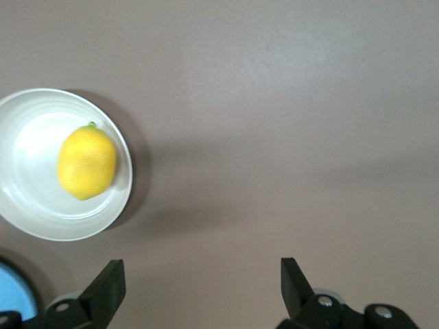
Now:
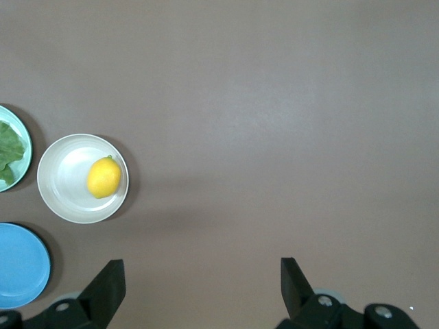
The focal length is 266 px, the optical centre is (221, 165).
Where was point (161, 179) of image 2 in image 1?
[186, 152]
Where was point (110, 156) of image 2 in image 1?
[92, 124]
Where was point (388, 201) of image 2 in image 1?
out of view
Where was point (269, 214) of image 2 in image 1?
[374, 190]
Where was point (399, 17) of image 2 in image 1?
out of view
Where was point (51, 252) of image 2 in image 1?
[36, 287]
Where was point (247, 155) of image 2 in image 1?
[331, 92]
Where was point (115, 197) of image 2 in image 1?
[115, 191]
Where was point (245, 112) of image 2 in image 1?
[322, 9]
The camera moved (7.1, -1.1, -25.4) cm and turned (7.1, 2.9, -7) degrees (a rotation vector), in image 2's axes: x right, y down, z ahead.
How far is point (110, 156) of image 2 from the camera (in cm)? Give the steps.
Match in image 1: (92, 124)
Lens distortion: small
Without the rotation = (92, 124) rotated by (-7.1, -2.9, 7) degrees = (81, 140)
Parallax in x = 81 - 110 = -29 px
Pixels from centre = 81 - 221 = -140 px
Depth = (focal length * move right - pixels from centre * move ahead) / parallax = (266 * 7.1 - (-140) * (-25.4)) / (-29) = (1888.6 - 3556) / (-29) = -1667.4 / (-29) = 57.5 cm
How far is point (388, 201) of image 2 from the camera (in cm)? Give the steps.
Match in image 1: out of view, so can't triangulate
Depth ~ 62.0 cm
